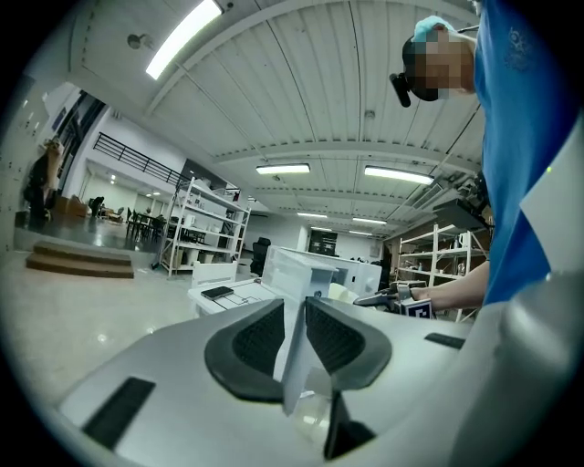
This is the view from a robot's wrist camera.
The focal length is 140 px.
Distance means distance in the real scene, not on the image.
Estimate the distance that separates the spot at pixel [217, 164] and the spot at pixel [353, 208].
Approximately 4.23 m

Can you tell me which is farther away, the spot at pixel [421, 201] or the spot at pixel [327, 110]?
The spot at pixel [421, 201]

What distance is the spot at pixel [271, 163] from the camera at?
Approximately 2.96 m

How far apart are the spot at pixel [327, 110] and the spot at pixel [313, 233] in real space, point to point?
Approximately 4.07 m

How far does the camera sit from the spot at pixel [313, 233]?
Approximately 5.17 m

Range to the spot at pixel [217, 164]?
Approximately 3.13 m

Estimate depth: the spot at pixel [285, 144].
Approximately 2.32 m

